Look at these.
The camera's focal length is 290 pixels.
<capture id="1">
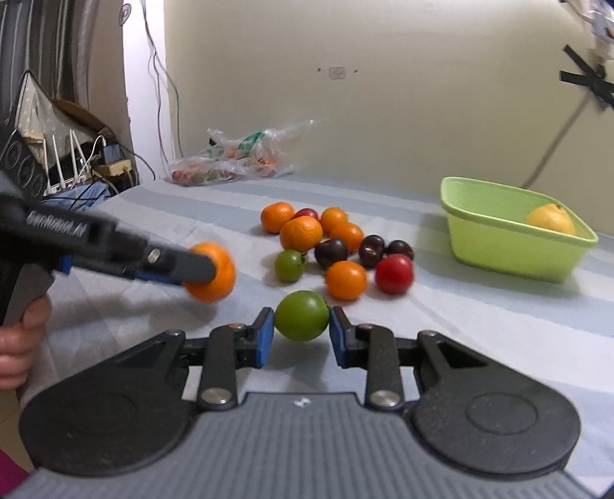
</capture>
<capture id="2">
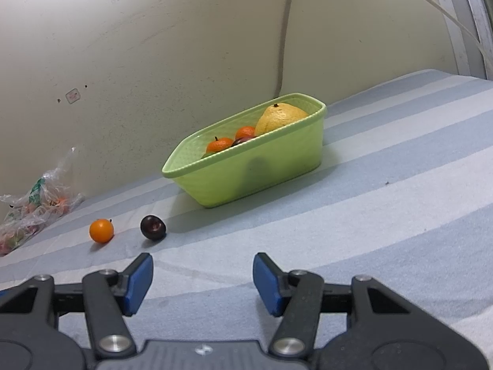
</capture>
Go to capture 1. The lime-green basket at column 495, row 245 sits 0.201 metres from the camera.
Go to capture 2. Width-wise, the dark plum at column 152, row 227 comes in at 0.028 metres.
